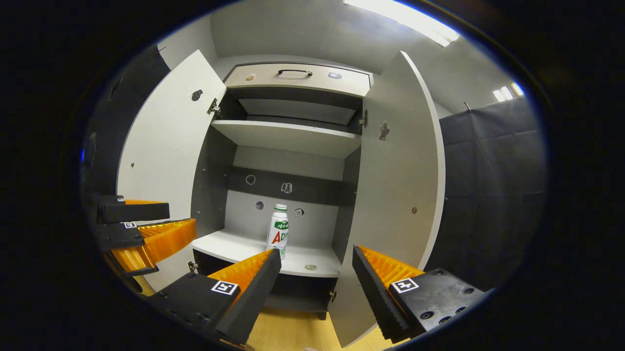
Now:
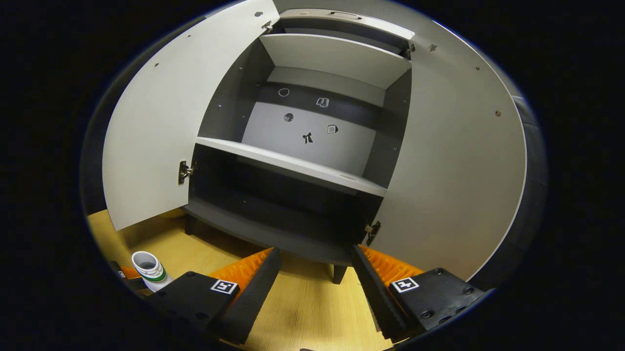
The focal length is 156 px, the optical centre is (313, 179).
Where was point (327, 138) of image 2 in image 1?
[295, 221]
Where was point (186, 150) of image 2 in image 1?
[188, 254]
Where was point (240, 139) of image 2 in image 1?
[223, 228]
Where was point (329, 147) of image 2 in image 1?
[298, 230]
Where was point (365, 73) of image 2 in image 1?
[322, 150]
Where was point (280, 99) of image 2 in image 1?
[248, 187]
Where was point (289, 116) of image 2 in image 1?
[260, 204]
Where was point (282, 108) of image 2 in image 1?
[252, 196]
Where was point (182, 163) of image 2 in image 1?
[190, 262]
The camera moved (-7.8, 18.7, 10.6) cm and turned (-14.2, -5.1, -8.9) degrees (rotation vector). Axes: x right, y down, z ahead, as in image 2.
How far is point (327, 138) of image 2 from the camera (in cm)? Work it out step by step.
In image 1: (295, 221)
Lens distortion: too large to triangulate
Estimated depth ≈ 51.3 cm
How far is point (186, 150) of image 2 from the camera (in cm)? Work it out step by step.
In image 1: (188, 254)
Lens distortion: too large to triangulate
Estimated depth ≈ 26.5 cm
